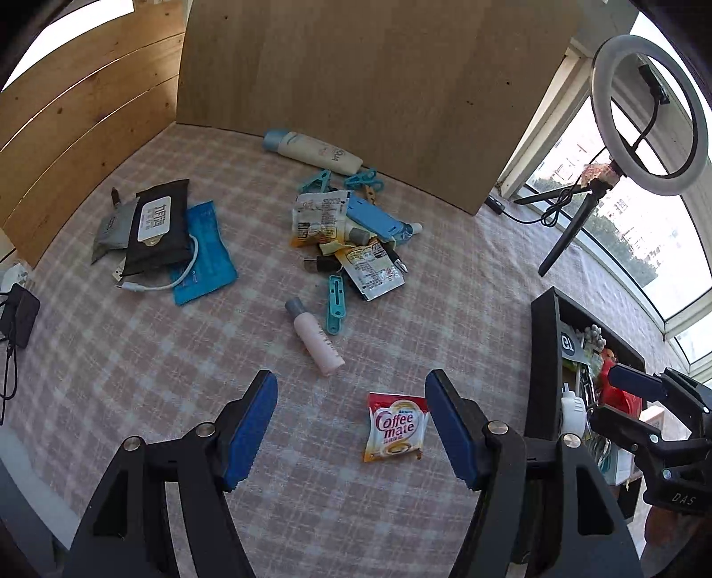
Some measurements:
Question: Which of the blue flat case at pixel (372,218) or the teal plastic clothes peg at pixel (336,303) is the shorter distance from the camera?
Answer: the teal plastic clothes peg

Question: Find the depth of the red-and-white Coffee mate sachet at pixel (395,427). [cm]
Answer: approx. 20.0 cm

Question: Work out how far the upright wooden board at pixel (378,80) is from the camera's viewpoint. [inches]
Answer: approx. 10.4 in

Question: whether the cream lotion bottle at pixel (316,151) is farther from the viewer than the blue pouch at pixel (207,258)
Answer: yes

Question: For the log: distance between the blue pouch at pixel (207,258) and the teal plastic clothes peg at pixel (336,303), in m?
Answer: approx. 0.135 m

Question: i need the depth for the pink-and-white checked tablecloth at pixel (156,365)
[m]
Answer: approx. 0.185 m

